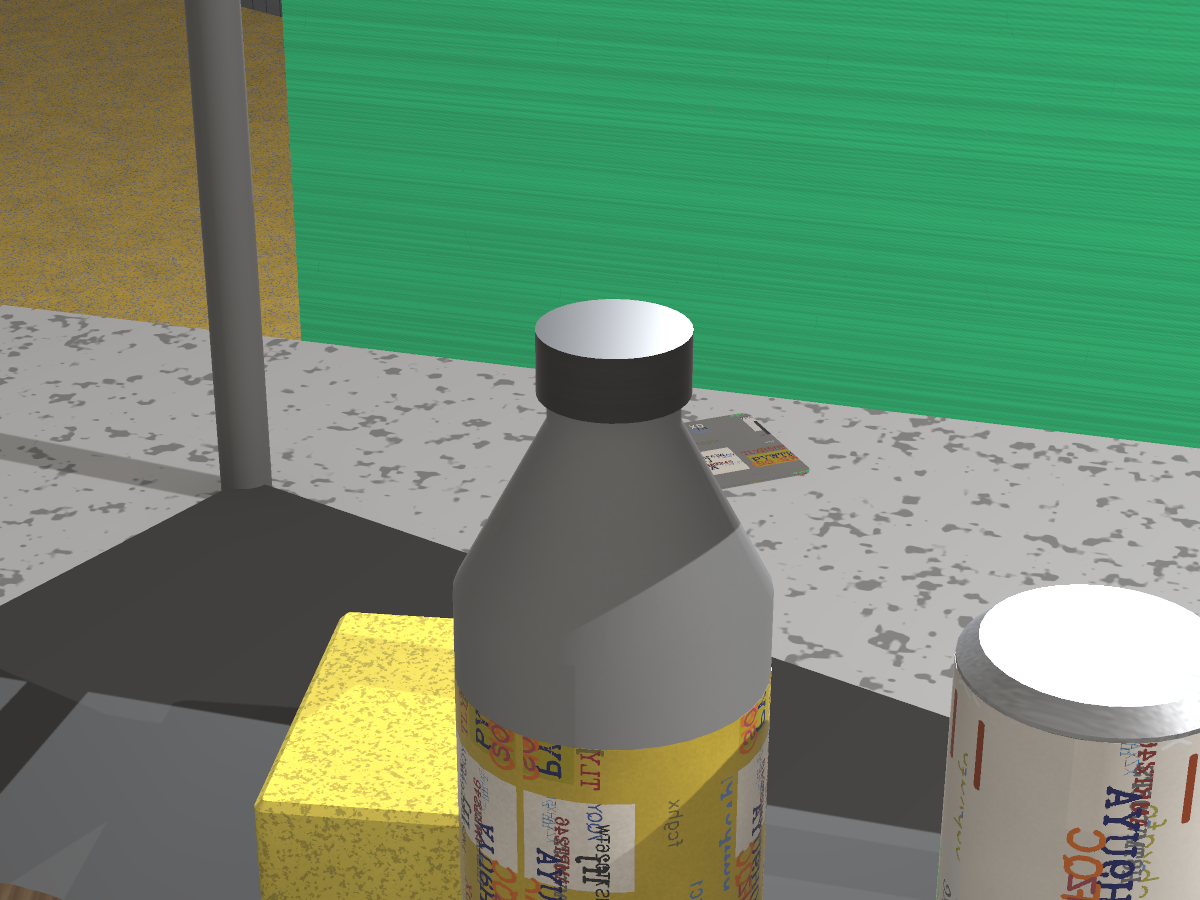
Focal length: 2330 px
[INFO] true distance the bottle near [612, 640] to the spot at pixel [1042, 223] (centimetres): 75.9
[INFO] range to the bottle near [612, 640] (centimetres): 43.4
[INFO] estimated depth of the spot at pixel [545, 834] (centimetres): 45.3
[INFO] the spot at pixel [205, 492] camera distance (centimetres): 80.1
